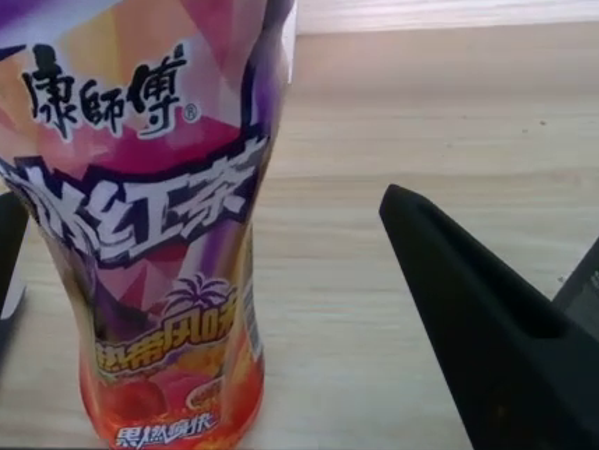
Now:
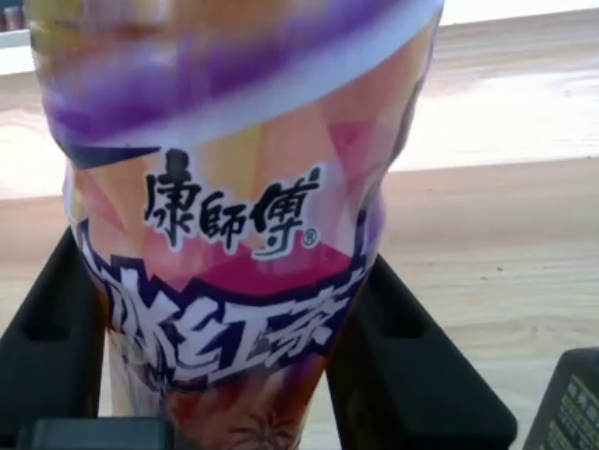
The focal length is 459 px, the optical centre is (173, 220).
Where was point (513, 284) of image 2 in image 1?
[556, 137]
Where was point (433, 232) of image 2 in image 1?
[470, 87]
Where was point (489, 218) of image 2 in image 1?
[535, 74]
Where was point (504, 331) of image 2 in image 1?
[543, 181]
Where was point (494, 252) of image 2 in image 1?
[539, 106]
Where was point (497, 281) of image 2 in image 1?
[539, 134]
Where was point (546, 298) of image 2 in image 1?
[593, 151]
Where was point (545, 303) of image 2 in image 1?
[591, 156]
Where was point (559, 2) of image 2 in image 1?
out of view
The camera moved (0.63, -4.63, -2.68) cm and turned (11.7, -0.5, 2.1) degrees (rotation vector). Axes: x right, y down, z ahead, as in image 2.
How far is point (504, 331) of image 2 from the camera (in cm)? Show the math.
Match in image 1: (543, 181)
Lens distortion: small
Without the rotation = (543, 181) rotated by (-11.7, 0.5, -2.1) degrees = (550, 261)
Disparity in y = 261 - 331 = -70 px
Pixels from centre = 261 - 220 = 41 px
Depth = (focal length · move down - pixels from centre · move ahead) / disparity = (459 · (-4.63) - 41 · (-2.68)) / (-70) = (-2125.17 - (-109.88)) / (-70) = -2015.29 / (-70) = 28.8 cm
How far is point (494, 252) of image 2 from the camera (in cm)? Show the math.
Match in image 1: (539, 106)
Lens distortion: small
Without the rotation = (539, 106) rotated by (-11.7, 0.5, -2.1) degrees = (531, 189)
Disparity in y = 189 - 252 = -63 px
Pixels from centre = 189 - 220 = -31 px
Depth = (focal length · move down - pixels from centre · move ahead) / disparity = (459 · (-4.63) - (-31) · (-2.68)) / (-63) = (-2125.17 - 83.08) / (-63) = -2208.25 / (-63) = 35.1 cm
